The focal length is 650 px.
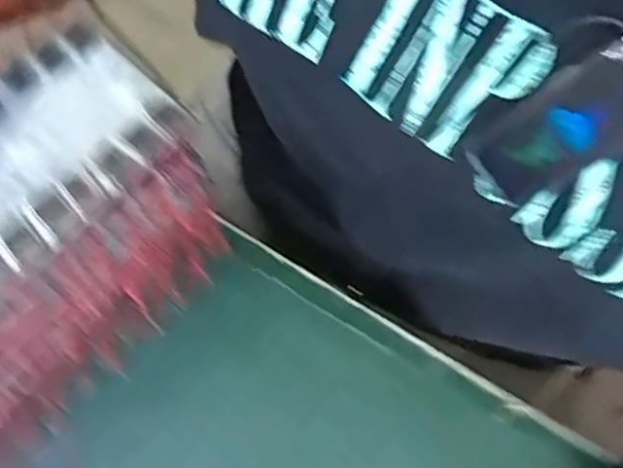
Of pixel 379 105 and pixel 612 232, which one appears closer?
pixel 612 232

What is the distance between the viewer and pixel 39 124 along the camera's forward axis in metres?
0.28

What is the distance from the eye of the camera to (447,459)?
13.05 inches

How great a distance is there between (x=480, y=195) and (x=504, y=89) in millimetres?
41

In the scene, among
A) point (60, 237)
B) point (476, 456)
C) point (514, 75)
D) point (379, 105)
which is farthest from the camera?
point (476, 456)

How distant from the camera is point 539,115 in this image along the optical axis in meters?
0.20

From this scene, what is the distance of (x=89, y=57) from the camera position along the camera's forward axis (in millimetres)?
288

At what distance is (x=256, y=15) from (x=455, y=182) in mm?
97

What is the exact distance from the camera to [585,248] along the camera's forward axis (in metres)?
0.22

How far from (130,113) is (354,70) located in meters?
0.11

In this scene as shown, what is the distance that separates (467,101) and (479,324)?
13.8cm

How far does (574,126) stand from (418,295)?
180 millimetres

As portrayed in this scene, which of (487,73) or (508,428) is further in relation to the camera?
(508,428)

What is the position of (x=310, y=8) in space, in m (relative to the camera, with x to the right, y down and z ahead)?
(-0.001, -0.081, 0.223)

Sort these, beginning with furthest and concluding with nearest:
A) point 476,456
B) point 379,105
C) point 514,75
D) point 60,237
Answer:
point 476,456 > point 60,237 > point 379,105 > point 514,75

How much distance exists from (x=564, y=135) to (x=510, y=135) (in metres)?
0.02

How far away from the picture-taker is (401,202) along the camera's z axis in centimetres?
28.3

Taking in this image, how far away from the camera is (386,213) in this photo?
0.30m

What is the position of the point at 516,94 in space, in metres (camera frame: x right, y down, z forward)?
(0.066, -0.046, 0.207)

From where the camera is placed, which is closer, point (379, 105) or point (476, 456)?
point (379, 105)

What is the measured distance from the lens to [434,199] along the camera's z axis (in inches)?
10.18

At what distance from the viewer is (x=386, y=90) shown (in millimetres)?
230

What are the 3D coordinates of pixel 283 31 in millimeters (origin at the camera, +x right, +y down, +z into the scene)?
(-11, -77, 236)
